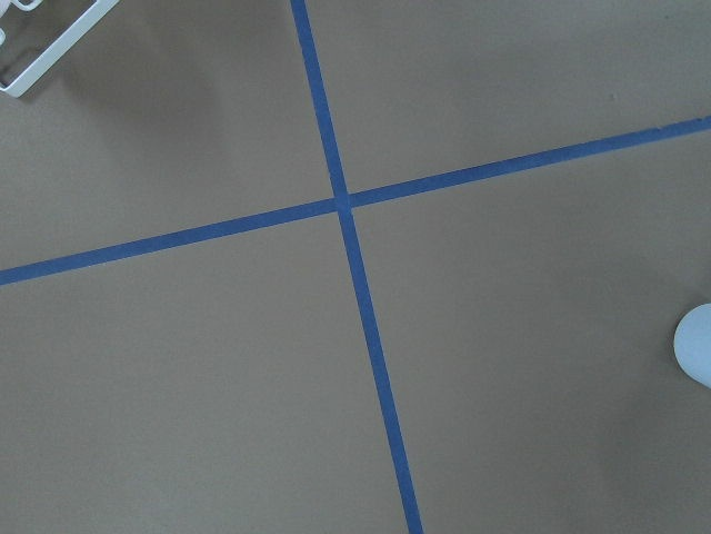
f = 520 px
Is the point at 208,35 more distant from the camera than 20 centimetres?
yes

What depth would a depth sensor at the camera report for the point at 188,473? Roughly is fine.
The distance between the lens and the point at 188,473 is 36 centimetres.

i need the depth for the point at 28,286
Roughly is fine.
From the viewpoint of this photo, the point at 28,286 is 36 centimetres away.

